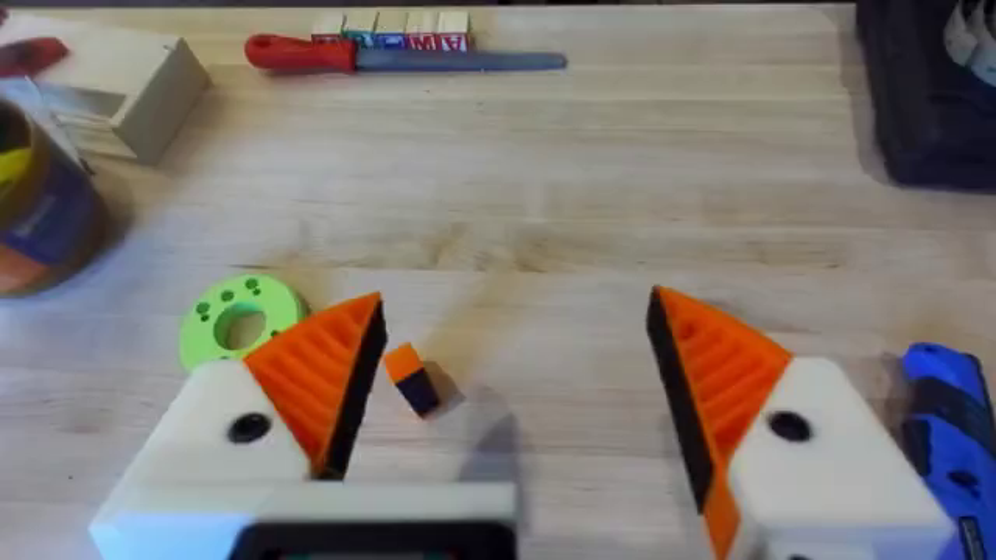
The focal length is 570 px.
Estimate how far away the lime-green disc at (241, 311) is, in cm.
39.7
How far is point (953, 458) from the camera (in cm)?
33.7
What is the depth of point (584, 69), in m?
0.55
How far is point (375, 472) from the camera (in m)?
0.38
